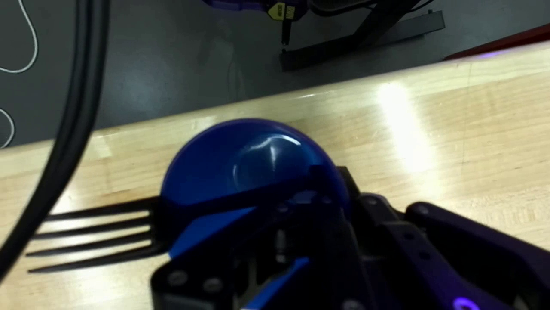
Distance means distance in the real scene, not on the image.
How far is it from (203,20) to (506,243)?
1.288 m

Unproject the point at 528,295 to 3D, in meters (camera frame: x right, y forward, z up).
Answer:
(0.072, 0.089, -0.039)

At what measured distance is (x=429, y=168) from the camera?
0.225 m

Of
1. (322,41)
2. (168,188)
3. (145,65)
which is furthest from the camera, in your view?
(145,65)

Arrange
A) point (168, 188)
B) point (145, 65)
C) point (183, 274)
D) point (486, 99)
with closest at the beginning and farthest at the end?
1. point (183, 274)
2. point (168, 188)
3. point (486, 99)
4. point (145, 65)

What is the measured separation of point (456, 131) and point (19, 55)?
163.4 centimetres

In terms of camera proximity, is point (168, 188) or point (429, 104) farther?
point (429, 104)

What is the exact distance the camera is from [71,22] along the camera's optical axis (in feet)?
4.115

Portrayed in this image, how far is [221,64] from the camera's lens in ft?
4.039

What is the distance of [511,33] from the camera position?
1.175 metres

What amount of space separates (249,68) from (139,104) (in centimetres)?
47.1

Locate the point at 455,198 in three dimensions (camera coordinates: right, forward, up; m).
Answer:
(0.129, 0.227, -0.031)

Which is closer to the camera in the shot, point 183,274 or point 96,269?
point 183,274

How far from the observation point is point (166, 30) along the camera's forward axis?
4.028ft

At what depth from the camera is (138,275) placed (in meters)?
0.237

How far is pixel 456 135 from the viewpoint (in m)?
0.223

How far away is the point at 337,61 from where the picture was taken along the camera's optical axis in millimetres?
1204

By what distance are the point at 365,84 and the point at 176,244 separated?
16.1 cm

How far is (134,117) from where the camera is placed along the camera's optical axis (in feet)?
4.230

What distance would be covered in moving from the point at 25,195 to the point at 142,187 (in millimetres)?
85

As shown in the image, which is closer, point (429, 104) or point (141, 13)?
point (429, 104)

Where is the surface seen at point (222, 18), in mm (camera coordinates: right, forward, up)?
(-202, 1206, 524)

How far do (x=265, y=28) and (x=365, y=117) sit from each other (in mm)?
1084
